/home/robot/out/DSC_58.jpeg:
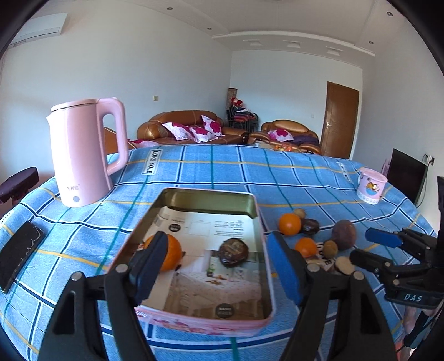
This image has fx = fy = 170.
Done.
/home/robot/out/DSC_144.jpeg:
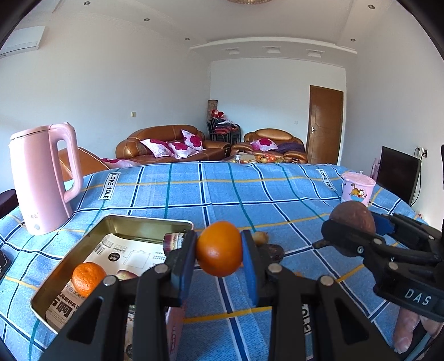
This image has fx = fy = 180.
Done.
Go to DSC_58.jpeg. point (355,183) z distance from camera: 43.7 centimetres
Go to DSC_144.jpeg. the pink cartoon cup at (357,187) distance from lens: 33.3 centimetres
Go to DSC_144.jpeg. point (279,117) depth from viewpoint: 385.5 centimetres
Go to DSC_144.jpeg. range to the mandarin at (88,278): 11.9 centimetres
